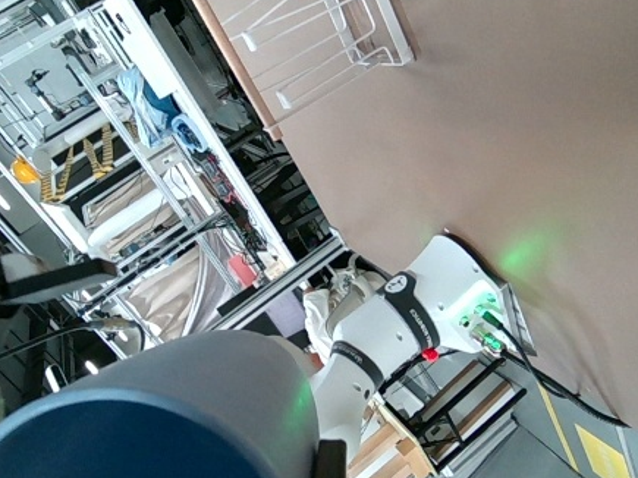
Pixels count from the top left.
Q1. Report the depth value at the cup near (141, 465).
A1. approx. 18.6 cm

Q2. Give the depth of the spot at (21, 469) relative to the camera.
A2. approx. 14.9 cm

Q3. How much more distant than the spot at (496, 118) is the spot at (349, 107)?
A3. approx. 32.2 cm

Q4. Quick one: depth of the spot at (132, 424)?
A4. approx. 18.7 cm

Q5. Depth estimate for the spot at (565, 346), please.
A5. approx. 79.4 cm

